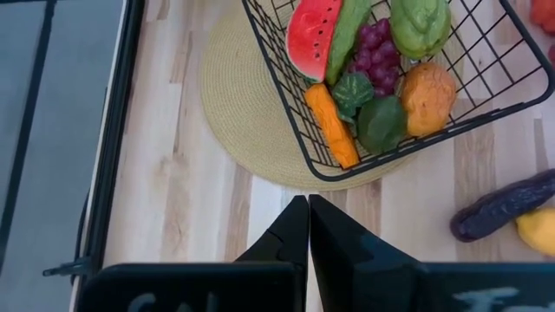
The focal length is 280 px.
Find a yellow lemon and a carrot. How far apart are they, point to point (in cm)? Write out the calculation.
Yellow lemon: pixel (536, 222), depth ≈ 30.1 cm
Carrot: pixel (318, 99), depth ≈ 36.4 cm
Offset in the image plane ≈ 27.0 cm
Depth offset = 36.4 - 30.1 = 6.3 cm
Total distance = √(offset in the image plane² + depth offset²) = √(27.0² + 6.3²) = 27.7 cm
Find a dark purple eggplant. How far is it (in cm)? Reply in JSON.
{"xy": [513, 200], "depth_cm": 30.7}
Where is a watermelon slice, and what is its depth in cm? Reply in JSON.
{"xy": [315, 16], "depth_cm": 36.5}
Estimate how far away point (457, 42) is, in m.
0.373
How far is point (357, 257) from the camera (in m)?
0.060
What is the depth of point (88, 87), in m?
1.557
